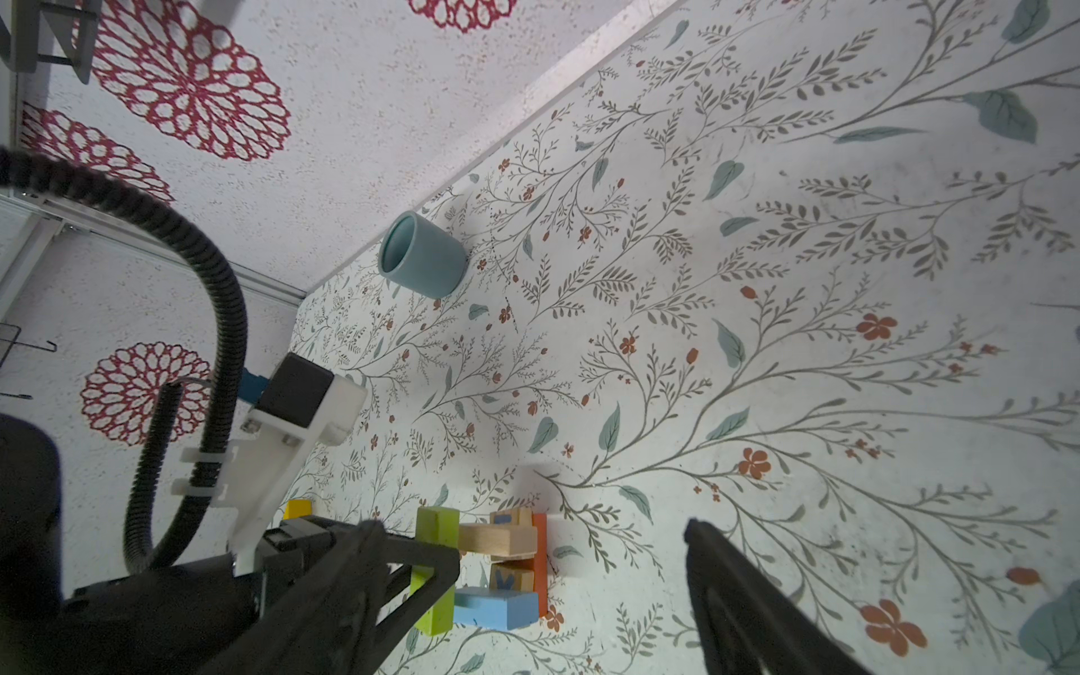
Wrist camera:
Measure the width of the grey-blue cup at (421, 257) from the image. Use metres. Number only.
0.102
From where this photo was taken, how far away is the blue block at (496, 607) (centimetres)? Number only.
21.8
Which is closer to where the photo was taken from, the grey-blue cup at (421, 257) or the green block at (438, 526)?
green block
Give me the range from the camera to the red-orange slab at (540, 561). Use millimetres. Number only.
266
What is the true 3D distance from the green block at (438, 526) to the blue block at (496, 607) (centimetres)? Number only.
5.4
